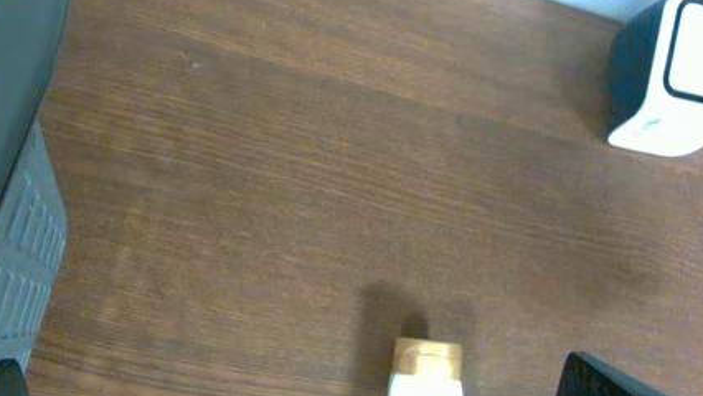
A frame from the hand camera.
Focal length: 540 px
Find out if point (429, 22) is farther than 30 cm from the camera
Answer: yep
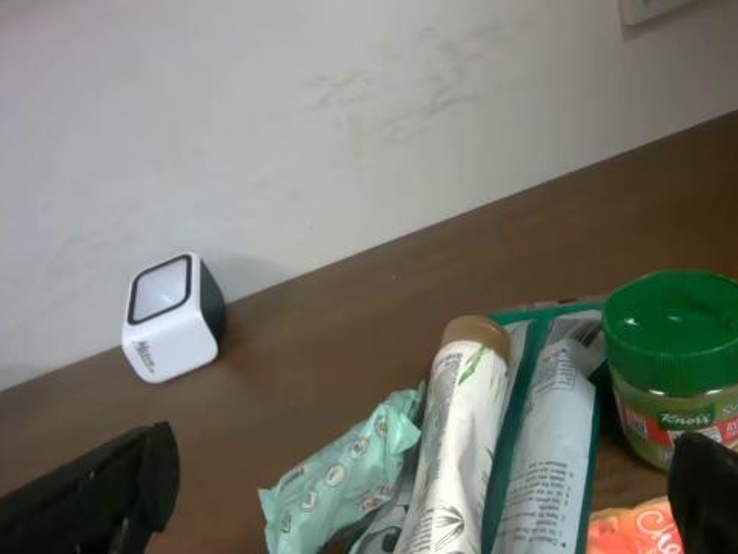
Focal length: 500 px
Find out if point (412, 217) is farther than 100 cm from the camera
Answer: nope
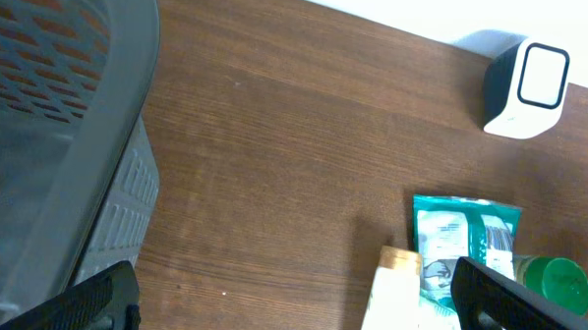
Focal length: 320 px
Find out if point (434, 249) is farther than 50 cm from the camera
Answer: nope
